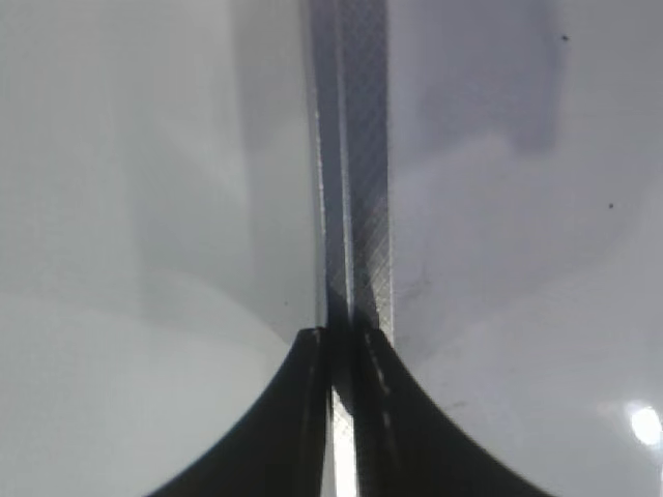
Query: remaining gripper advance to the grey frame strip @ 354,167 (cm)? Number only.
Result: 1.4
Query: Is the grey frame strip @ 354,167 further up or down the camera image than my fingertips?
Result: up
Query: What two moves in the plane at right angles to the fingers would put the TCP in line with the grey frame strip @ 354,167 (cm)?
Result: right by 0.2, up by 4.8
